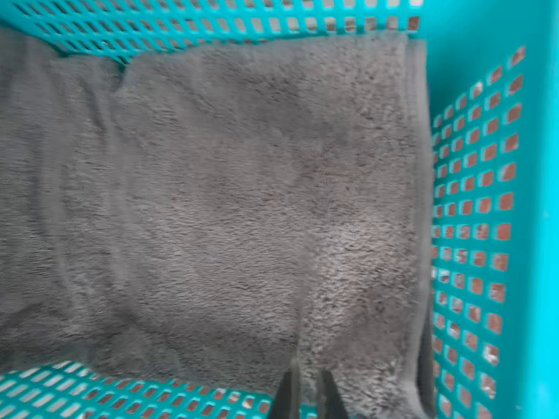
**I want to know how far the teal basket at pixel (555, 181) is from pixel (197, 11).**
7.1 in

**How far from pixel (167, 389) is pixel (412, 175)?**
7.2 in

**Please report the distance between the lens and the teal basket at pixel (555, 181).**
3.2 in

**depth of pixel (197, 11)**
6.8 in

